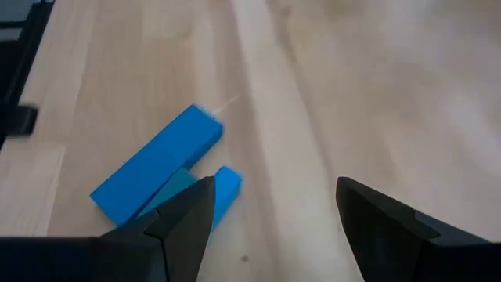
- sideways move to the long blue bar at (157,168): left: 0.07m
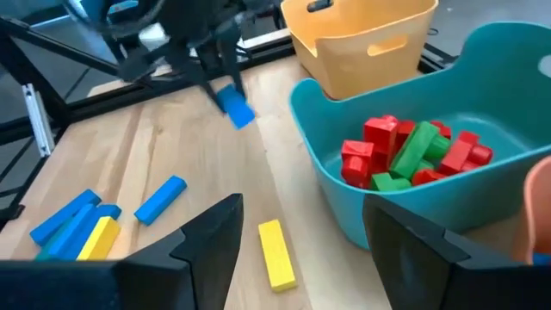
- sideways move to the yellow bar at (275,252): left: 0.01m
